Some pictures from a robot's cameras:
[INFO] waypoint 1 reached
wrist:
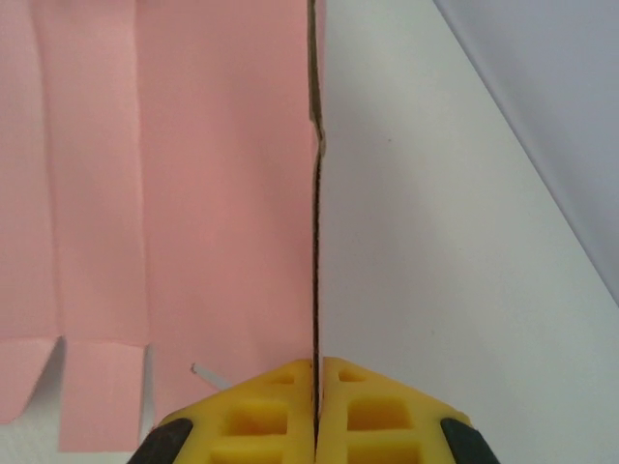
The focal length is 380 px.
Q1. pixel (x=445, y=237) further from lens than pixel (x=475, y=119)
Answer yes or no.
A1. no

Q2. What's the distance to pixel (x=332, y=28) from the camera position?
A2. about 34 centimetres

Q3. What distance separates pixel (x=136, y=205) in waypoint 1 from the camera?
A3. about 14 centimetres

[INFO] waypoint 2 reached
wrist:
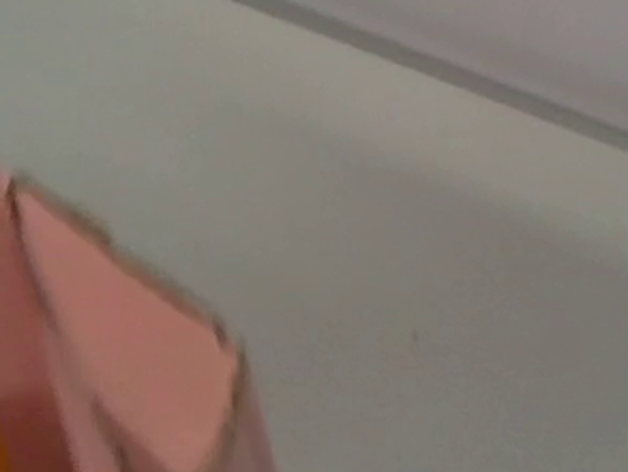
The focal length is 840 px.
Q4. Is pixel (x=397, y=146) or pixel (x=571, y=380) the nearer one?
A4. pixel (x=571, y=380)

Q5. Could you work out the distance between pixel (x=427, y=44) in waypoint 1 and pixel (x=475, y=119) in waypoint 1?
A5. about 9 centimetres

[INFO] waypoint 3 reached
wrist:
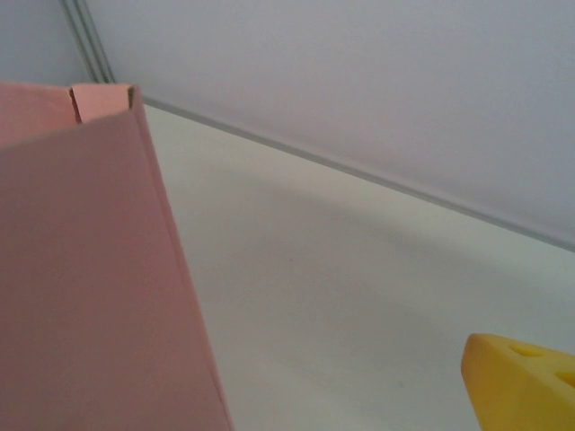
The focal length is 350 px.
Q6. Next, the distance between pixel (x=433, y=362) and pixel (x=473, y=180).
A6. about 25 centimetres

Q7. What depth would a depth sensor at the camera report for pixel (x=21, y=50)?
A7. about 63 centimetres

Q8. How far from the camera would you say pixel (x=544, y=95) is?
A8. about 34 centimetres

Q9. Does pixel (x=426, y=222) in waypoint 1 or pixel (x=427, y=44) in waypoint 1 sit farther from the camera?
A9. pixel (x=427, y=44) in waypoint 1

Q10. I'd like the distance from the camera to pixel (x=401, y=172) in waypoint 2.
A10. about 46 centimetres

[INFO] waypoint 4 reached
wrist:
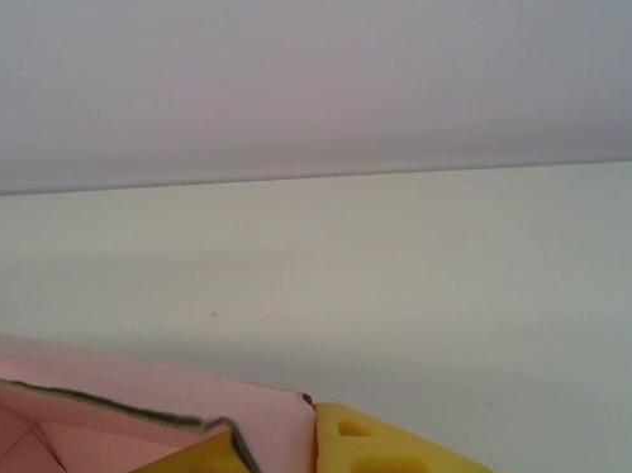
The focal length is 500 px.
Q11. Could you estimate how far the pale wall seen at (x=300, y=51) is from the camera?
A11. about 41 centimetres

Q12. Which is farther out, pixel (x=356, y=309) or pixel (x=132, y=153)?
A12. pixel (x=132, y=153)

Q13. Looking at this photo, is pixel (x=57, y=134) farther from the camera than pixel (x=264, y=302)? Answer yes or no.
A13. yes

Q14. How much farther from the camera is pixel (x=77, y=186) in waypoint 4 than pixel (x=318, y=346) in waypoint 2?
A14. 12 centimetres

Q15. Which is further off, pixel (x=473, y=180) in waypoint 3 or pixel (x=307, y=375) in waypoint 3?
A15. pixel (x=473, y=180) in waypoint 3

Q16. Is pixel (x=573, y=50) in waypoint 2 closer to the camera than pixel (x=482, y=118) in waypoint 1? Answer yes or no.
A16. no

